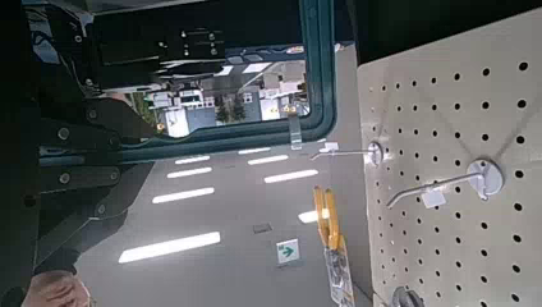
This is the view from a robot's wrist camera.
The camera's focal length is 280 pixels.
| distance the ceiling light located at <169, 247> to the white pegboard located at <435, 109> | 3.57 metres |
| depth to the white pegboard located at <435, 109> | 0.30 metres |
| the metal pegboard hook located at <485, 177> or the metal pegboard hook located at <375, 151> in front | the metal pegboard hook located at <485, 177> |
